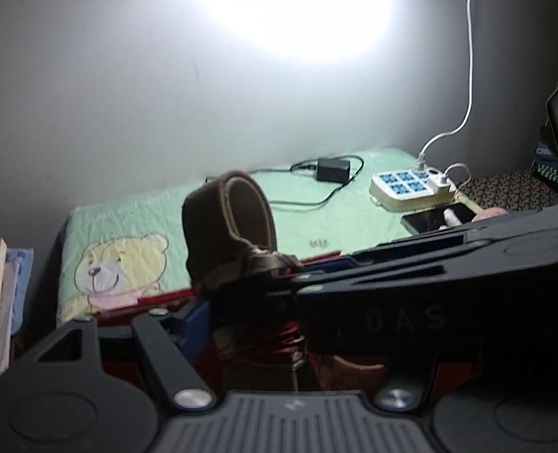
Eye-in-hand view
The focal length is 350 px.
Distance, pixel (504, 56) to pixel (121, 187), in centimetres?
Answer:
Just about 110.4 centimetres.
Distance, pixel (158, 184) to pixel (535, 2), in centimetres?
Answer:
Just about 129.7 centimetres.
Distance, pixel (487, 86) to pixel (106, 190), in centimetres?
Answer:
Just about 103.4 centimetres.
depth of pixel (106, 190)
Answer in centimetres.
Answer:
Somewhere near 58.1 centimetres.
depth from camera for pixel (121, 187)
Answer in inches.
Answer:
Somewhere near 23.3 inches.
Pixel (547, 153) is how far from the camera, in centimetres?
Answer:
Close to 105.5 centimetres.
